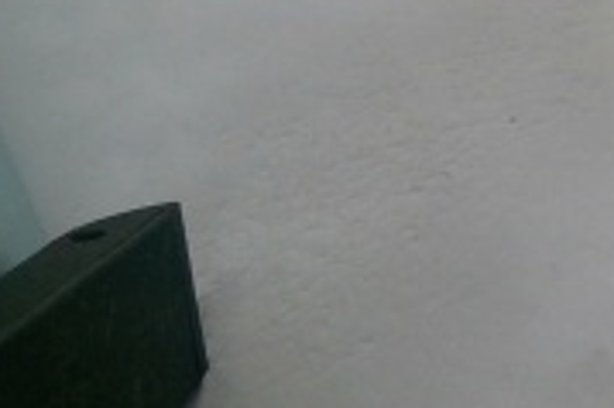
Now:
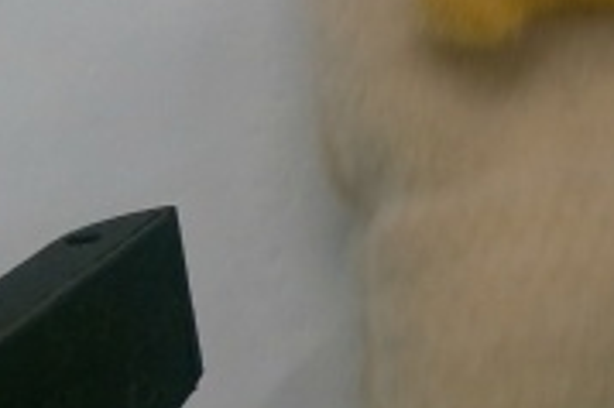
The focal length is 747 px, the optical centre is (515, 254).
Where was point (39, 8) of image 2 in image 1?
out of view
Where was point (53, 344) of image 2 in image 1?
on the gripper
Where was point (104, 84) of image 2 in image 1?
out of view
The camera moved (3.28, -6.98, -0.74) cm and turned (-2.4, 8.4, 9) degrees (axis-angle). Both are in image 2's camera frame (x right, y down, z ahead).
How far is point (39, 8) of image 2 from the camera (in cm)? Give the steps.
In image 1: out of view, so can't triangulate
Depth ≈ 15.2 cm
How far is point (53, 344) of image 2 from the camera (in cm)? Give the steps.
In image 1: it moves with the camera, so can't triangulate
Depth ≈ 6.3 cm
